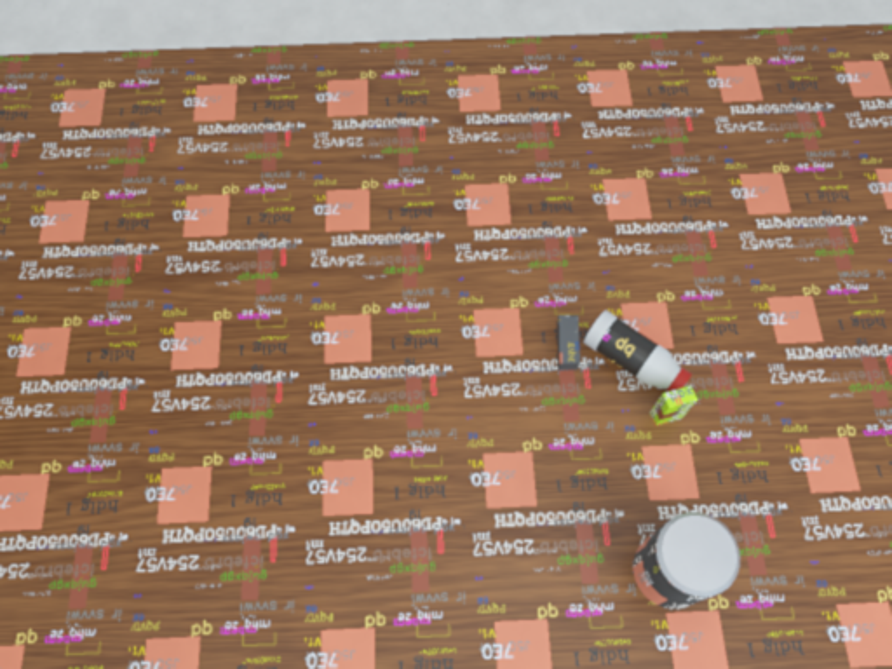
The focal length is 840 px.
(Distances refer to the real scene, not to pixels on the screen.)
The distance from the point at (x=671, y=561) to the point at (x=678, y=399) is 179 millimetres.
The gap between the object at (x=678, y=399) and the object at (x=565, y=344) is 90 millimetres.
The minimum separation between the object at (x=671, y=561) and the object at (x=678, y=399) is 115 millimetres.
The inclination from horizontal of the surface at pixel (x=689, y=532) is 0°.
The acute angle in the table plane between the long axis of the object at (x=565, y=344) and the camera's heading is 1°.
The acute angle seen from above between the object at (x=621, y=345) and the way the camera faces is 53°.
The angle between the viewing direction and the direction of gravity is 24°.
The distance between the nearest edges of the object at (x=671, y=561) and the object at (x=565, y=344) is 194 millimetres.
